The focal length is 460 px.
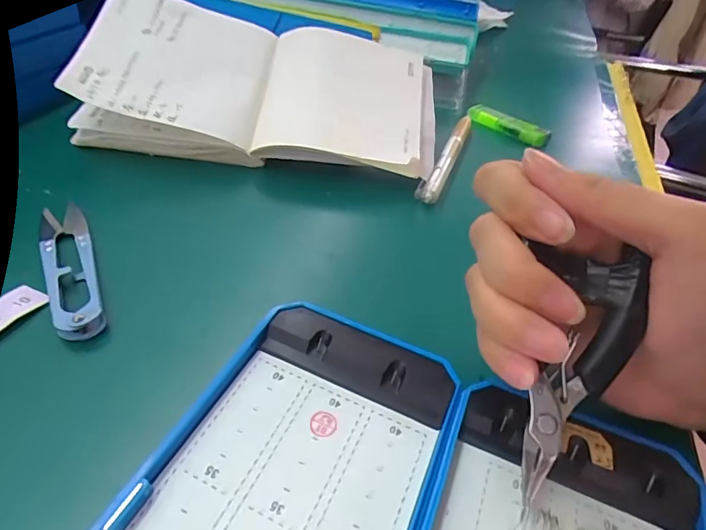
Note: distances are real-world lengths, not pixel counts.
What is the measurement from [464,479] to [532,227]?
0.093m

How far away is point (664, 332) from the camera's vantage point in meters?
0.148

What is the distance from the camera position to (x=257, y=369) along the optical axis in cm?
18.9

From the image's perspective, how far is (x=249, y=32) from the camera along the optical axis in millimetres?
362

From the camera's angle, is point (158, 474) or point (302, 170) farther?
point (302, 170)

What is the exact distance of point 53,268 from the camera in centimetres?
21.7

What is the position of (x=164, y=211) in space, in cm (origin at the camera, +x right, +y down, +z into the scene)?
(-13.3, -3.8, 32.3)

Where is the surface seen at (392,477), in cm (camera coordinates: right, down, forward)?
(1.4, 7.5, 16.1)

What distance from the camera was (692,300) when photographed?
0.139m

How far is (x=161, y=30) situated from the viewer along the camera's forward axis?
0.330 m

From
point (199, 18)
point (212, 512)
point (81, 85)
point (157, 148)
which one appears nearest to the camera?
point (212, 512)

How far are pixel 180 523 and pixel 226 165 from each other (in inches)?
9.04

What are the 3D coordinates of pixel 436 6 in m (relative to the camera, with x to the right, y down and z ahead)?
(0.095, -0.293, 0.518)

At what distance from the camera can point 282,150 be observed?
0.984 ft

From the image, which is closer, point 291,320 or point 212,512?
point 212,512

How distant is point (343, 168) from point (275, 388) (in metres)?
0.169

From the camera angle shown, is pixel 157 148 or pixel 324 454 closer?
pixel 324 454

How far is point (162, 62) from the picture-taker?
12.16 inches

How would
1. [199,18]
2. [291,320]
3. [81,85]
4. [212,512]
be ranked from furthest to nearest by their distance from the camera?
[199,18], [81,85], [291,320], [212,512]

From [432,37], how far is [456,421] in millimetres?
436

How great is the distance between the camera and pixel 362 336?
0.200m

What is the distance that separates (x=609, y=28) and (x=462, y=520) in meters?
1.505

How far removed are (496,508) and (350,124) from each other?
328mm
